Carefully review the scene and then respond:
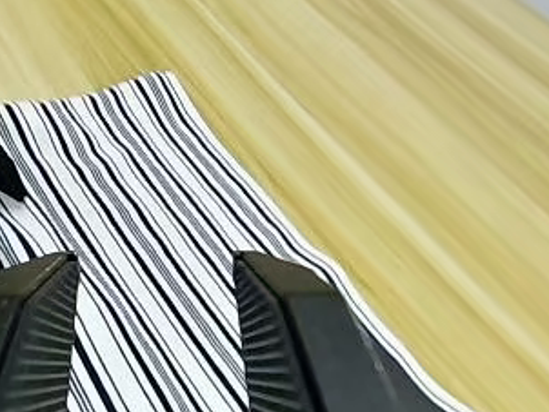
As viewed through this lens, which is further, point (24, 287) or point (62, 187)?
point (62, 187)

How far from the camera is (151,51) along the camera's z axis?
1.267 feet

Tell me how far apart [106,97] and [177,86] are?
0.055 metres

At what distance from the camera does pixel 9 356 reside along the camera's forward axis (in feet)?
0.201

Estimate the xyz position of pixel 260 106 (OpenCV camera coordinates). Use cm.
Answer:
(-1.1, -7.0, 39.6)

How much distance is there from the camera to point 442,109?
504mm

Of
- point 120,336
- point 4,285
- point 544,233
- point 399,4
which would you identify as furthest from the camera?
point 399,4

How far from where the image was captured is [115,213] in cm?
27.1

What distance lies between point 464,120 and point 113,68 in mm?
300

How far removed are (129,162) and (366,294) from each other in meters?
0.147

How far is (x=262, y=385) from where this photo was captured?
8.3 cm

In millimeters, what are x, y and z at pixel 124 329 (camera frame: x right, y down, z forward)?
(-63, 53, 226)

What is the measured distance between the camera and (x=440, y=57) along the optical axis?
58.5 cm

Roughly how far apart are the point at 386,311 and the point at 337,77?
229 millimetres

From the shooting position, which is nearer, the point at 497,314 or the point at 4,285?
the point at 4,285

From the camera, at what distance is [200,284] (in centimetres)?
26.3

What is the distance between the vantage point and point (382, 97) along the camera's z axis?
478 mm

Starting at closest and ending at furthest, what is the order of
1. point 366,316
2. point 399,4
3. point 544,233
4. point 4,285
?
point 4,285 → point 366,316 → point 544,233 → point 399,4

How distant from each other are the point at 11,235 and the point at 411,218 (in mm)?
248

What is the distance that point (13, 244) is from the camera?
9.03 inches

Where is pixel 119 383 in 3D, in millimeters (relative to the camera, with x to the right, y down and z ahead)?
(-61, 70, 208)

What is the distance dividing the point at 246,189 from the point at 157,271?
0.091 metres

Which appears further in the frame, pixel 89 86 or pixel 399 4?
pixel 399 4
